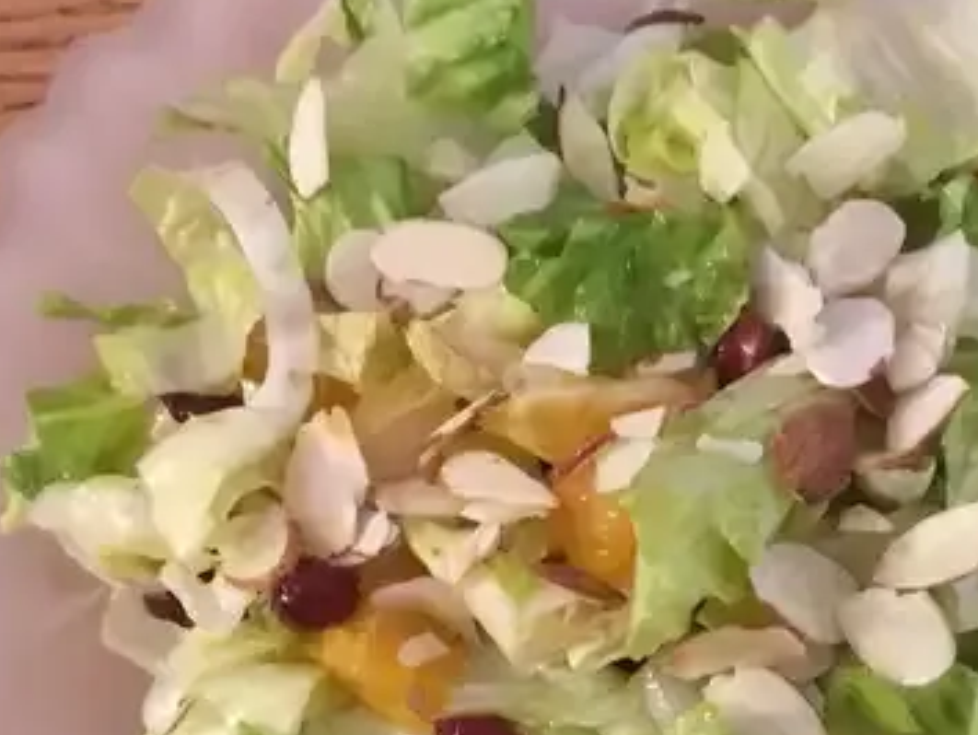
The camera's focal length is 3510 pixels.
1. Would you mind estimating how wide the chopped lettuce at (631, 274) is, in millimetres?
19 mm
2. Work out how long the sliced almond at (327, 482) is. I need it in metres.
0.018 m
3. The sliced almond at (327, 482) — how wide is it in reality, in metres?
0.010 m
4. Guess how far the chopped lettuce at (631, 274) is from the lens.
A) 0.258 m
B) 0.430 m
B)
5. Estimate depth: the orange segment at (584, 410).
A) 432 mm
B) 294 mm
A)
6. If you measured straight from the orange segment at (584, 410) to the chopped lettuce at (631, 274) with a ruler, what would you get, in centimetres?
1.8 cm
